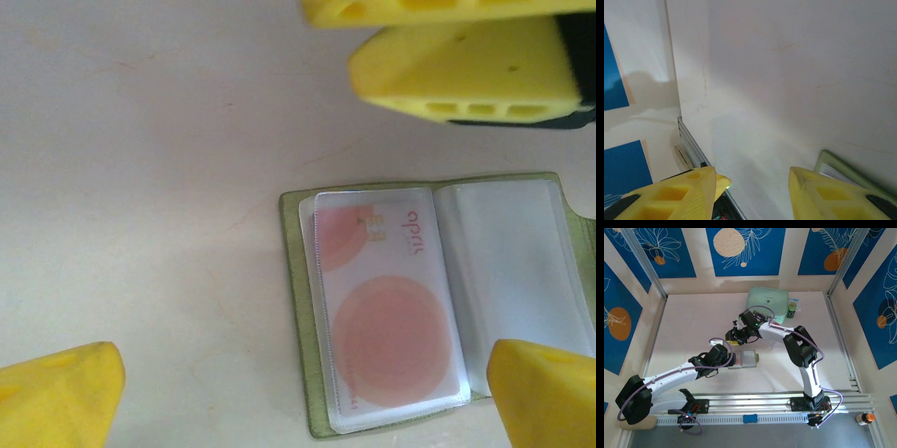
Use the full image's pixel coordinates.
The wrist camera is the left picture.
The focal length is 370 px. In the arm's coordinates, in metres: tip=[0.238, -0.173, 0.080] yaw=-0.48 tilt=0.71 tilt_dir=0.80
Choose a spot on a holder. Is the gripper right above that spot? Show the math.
Holder: at (300, 317)
Going straight down, the gripper lands at: (268, 339)
Error right in the picture ~ 0.012 m
Error up in the picture ~ 0.009 m
Picture right, in the arm's axes = (cos(yaw), sin(yaw)) = (cos(-0.48), sin(-0.48)) = (0.887, -0.462)
Picture up, in the arm's axes = (-sin(yaw), cos(yaw)) = (0.462, 0.887)
Move = error right * picture right + error up * picture up = 0.012 * (0.887, -0.462) + 0.009 * (0.462, 0.887) = (0.015, 0.002) m
New position = tip + move = (0.238, -0.173) + (0.015, 0.002) = (0.253, -0.171) m
Length of the move = sqrt(0.015**2 + 0.002**2) = 0.015 m
Lined up (within 0.02 m)? 0.015 < 0.02, so yes
